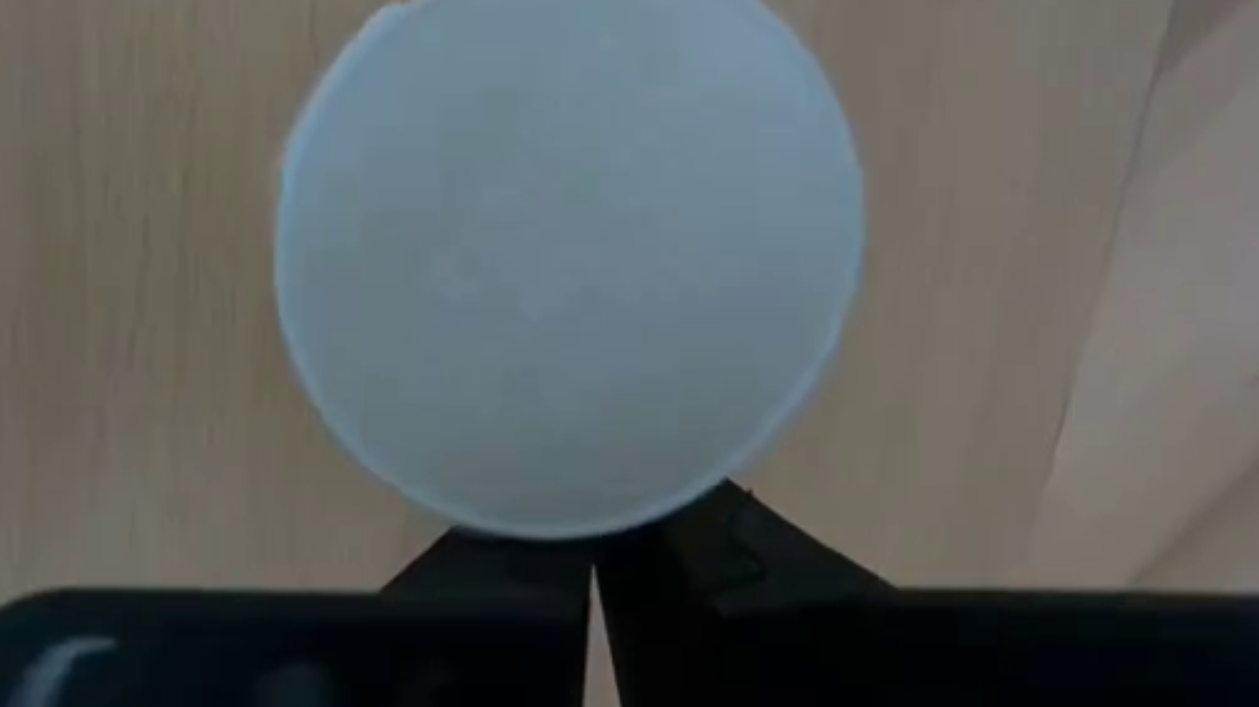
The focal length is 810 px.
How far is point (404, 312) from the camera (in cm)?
6.4
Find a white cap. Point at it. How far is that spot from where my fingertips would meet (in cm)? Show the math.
Where the fingertips would meet: at (600, 445), depth ~ 11.0 cm
White cap: at (573, 210), depth ~ 6.4 cm
Forward = object depth - fingertip depth = 6.4 - 11.0 = -4.6 cm
Right of the fingertips ~ -0.6 cm
Down from the fingertips ~ -2.6 cm
Straight-line distance = sqrt(forward**2 + right**2 + down**2) = sqrt((-4.6)**2 + (-0.6)**2 + (-2.6)**2) = 5.3 cm
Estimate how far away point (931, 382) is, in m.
0.149
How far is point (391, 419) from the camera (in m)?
0.066
